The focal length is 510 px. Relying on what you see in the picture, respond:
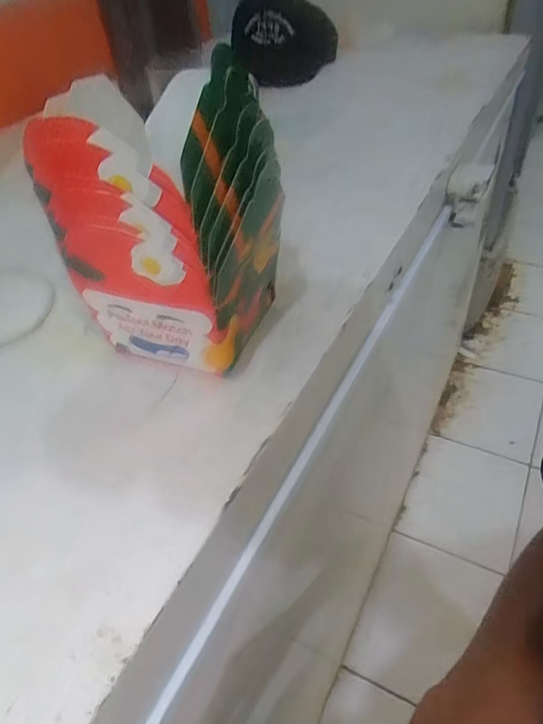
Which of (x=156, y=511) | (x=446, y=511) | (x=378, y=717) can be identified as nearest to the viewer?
(x=156, y=511)

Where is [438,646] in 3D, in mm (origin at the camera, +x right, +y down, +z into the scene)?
(321, 547, 972)

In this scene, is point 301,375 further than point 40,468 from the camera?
Yes

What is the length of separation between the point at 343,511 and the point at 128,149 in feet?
3.347

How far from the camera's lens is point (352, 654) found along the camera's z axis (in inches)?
37.52

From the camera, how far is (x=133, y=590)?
0.244 meters

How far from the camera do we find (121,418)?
1.079ft

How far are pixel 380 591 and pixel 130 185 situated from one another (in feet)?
3.326

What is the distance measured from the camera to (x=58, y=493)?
287mm

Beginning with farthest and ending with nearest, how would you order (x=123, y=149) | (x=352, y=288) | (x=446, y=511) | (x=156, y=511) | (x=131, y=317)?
(x=446, y=511) → (x=352, y=288) → (x=131, y=317) → (x=156, y=511) → (x=123, y=149)

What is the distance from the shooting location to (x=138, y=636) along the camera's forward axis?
22.7 centimetres

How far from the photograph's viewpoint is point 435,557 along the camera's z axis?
1.104 m

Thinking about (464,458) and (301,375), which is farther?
(464,458)

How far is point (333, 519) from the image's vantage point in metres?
1.109

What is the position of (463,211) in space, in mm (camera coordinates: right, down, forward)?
(236, -185, 621)

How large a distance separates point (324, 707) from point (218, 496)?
830 mm

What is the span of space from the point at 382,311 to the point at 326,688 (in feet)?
2.553

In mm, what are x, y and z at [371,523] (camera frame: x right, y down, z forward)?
(223, 361, 1133)

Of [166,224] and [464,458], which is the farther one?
[464,458]

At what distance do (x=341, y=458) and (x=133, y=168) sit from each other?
3.346ft

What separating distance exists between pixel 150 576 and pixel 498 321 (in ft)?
5.153

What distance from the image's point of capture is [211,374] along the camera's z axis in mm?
342

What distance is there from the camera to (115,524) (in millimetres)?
271
